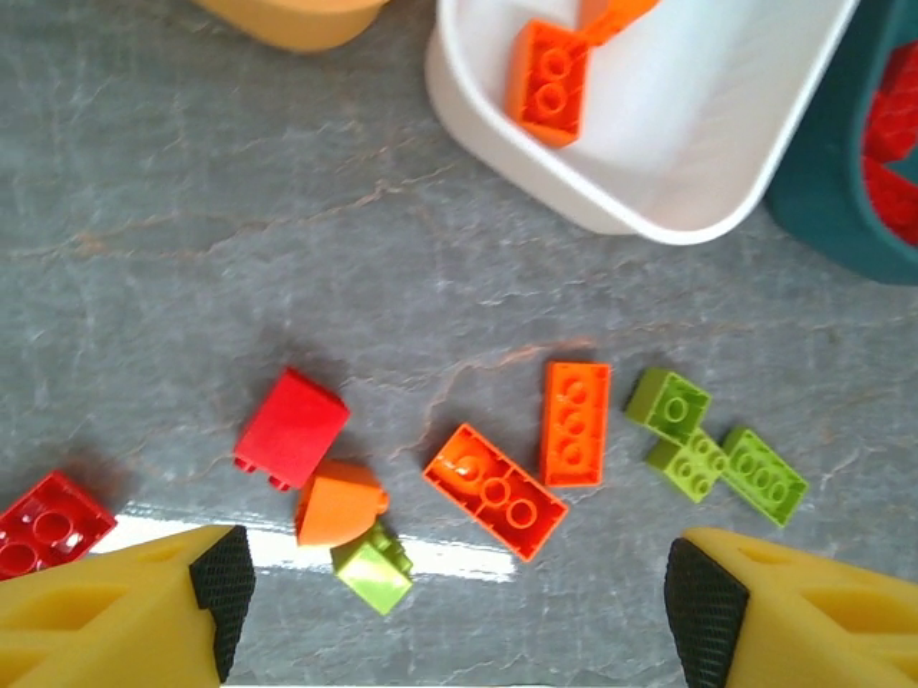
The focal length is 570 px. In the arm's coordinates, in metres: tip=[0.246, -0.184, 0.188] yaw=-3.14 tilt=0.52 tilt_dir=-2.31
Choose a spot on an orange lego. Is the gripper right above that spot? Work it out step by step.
Orange lego: pixel (469, 469)
Where the gripper would land: (335, 407)
Error right in the image ≈ 0.063 m
Error up in the image ≈ -0.037 m
Image right, in the arm's axes = (cos(yaw), sin(yaw)) = (cos(-3.14), sin(-3.14)) = (-1.000, -0.002)
Image up, in the arm's axes = (-sin(yaw), cos(yaw)) = (0.002, -1.000)
Move = error right × image right + error up × image up = 0.063 × (-1.000, -0.002) + (-0.037) × (0.002, -1.000) = (-0.063, 0.037) m
Goal = tip + move = (0.246, -0.184) + (-0.063, 0.037) = (0.183, -0.147) m
Distance to move = √((-0.063)² + 0.037²) = 0.073 m
Lined up (within 0.02 m)? 0.073 ≥ 0.02, so no
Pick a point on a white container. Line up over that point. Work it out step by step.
White container: pixel (699, 93)
Where the gripper would land: (335, 407)
Error right in the image ≈ 0.203 m
Error up in the image ≈ 0.153 m
Image right, in the arm's axes = (cos(yaw), sin(yaw)) = (cos(-3.14), sin(-3.14)) = (-1.000, -0.002)
Image up, in the arm's axes = (-sin(yaw), cos(yaw)) = (0.002, -1.000)
Move = error right × image right + error up × image up = 0.203 × (-1.000, -0.002) + 0.153 × (0.002, -1.000) = (-0.203, -0.153) m
Goal = tip + move = (0.246, -0.184) + (-0.203, -0.153) = (0.043, -0.337) m
Distance to move = √((-0.203)² + (-0.153)²) = 0.254 m
Already lined up (within 0.02 m)? 0.254 ≥ 0.02, so no
